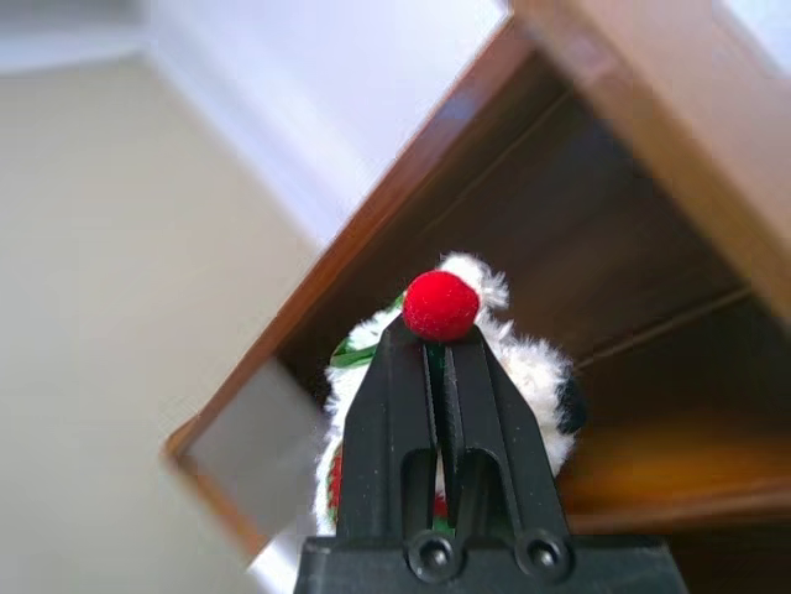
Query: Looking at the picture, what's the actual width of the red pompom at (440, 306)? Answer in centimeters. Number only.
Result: 1.4
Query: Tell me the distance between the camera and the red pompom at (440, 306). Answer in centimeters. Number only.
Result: 8.9
